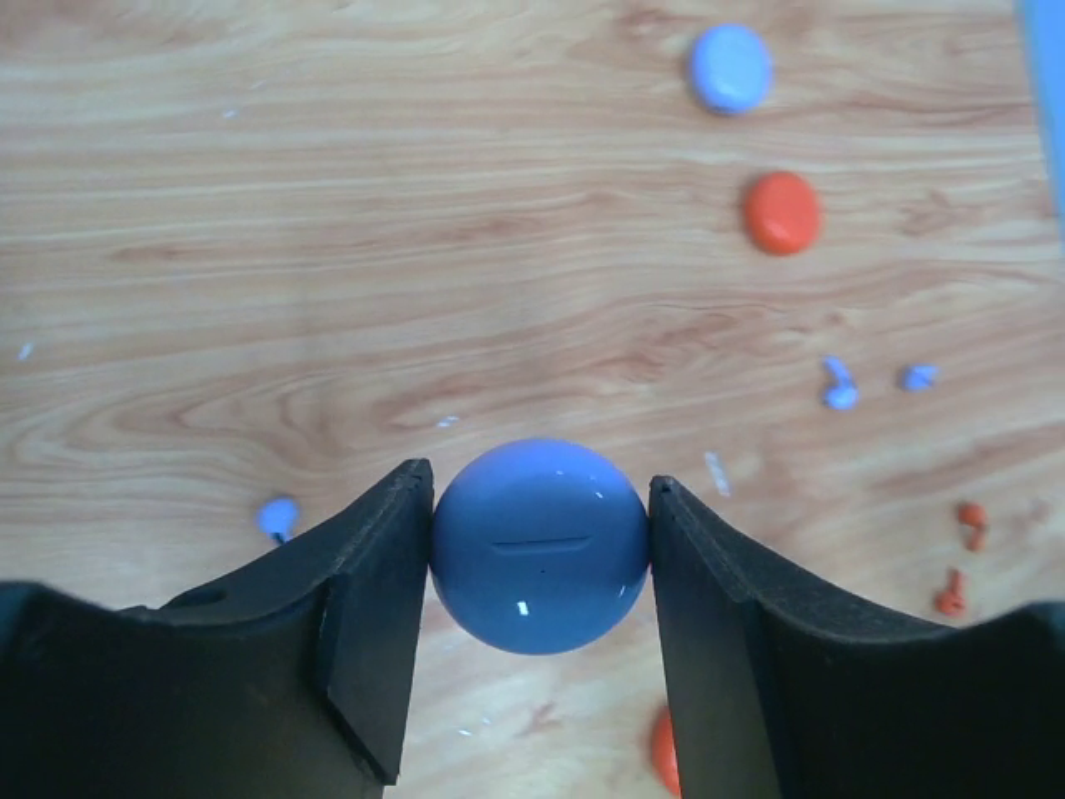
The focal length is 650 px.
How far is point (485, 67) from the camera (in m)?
0.33
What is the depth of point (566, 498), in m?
0.13
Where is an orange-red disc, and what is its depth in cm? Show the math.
Pixel: (782, 212)
Endpoints: (782, 172), (782, 253)
Span in the image = 253 − 172 = 81 px
Physical span ≈ 4.7 cm
Distance from the camera = focal length × physical span ÷ span in the image = 650 × 4.7 ÷ 81 = 37.7 cm
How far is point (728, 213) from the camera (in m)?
0.38
